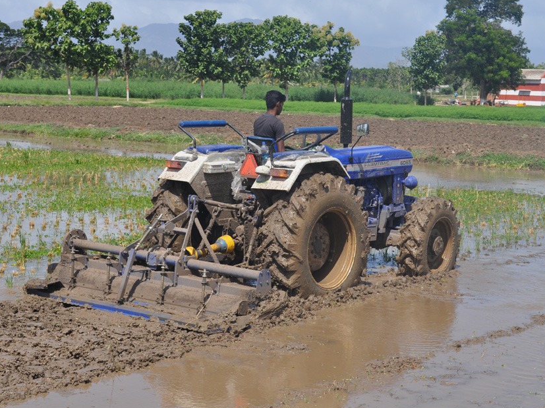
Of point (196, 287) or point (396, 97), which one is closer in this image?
point (196, 287)

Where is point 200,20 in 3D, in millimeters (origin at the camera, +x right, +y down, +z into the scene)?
(-6400, -16354, 60615)

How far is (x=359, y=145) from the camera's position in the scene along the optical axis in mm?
25208

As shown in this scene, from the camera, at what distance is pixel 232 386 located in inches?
195

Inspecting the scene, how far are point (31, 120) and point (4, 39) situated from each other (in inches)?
2056

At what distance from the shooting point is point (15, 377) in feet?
15.9

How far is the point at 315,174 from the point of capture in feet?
23.1

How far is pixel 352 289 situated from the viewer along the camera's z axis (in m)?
7.42

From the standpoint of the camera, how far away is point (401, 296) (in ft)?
25.5

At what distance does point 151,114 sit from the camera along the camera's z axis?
35616 mm

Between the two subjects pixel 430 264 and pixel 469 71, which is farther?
pixel 469 71

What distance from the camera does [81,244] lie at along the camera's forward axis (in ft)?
22.9

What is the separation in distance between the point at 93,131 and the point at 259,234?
2251cm

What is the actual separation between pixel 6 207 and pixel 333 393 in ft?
27.2

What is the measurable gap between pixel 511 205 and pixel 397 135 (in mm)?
14541

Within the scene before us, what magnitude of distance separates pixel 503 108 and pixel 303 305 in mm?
42346

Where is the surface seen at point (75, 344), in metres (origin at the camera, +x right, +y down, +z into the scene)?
(-1.59, 1.14, 5.55)

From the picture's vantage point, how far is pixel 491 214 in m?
12.9

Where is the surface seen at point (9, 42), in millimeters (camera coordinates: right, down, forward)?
(-30120, -18536, 78201)

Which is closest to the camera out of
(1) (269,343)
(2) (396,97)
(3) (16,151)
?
(1) (269,343)

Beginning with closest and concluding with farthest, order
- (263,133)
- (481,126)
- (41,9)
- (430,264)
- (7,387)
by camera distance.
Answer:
(7,387) → (263,133) → (430,264) → (481,126) → (41,9)

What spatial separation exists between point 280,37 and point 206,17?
9373mm

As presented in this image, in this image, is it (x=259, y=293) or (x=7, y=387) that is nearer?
(x=7, y=387)
